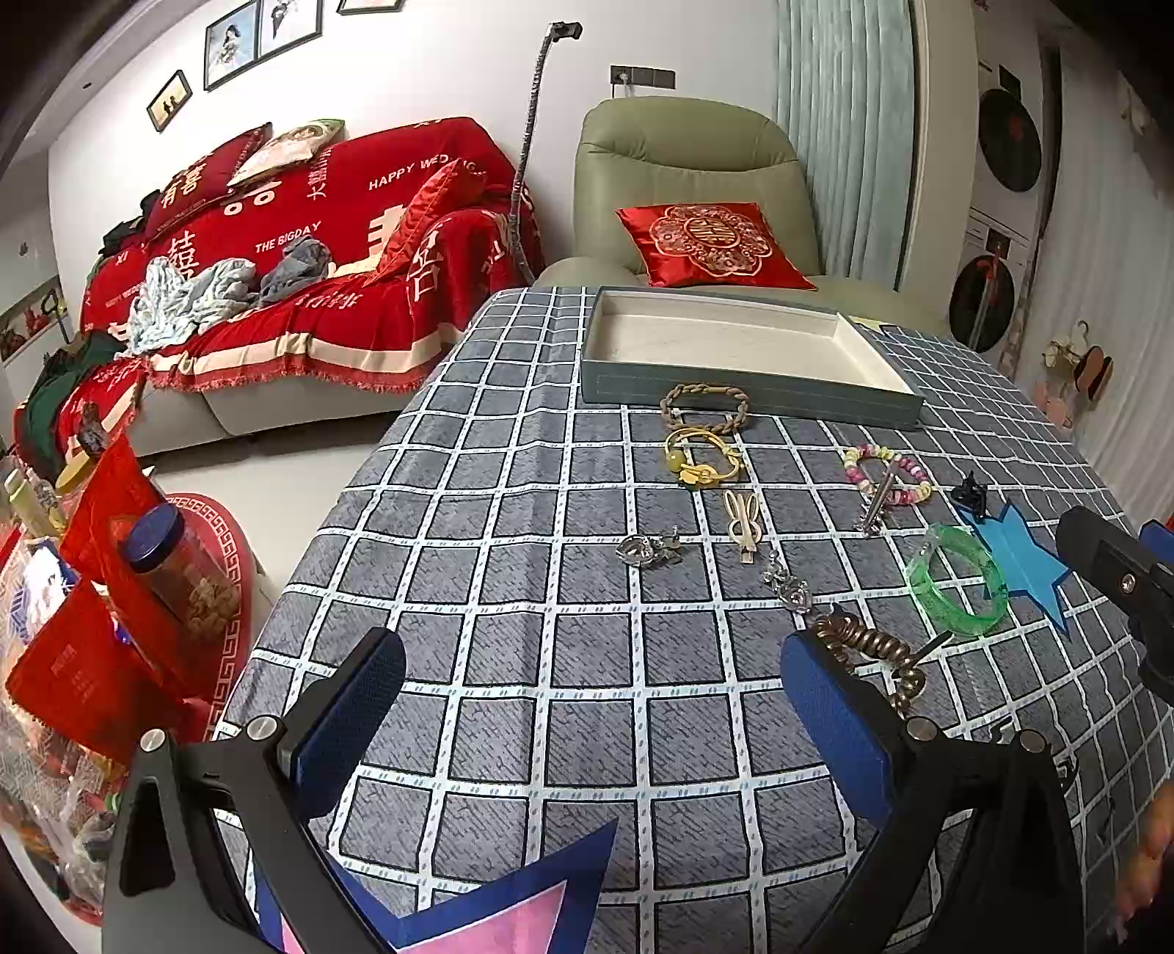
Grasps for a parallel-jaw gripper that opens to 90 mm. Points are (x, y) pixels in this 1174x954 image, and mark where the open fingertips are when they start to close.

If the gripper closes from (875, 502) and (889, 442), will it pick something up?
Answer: No

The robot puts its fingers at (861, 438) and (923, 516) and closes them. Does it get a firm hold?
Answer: Yes

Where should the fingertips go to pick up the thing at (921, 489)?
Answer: [[836, 469], [933, 487]]

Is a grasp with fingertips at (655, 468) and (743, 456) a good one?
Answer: Yes

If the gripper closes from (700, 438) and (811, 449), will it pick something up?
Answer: No

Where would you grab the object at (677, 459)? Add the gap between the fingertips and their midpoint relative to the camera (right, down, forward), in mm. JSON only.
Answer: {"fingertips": [[649, 452], [754, 471]], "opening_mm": 69, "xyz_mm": [70, -26, 283]}

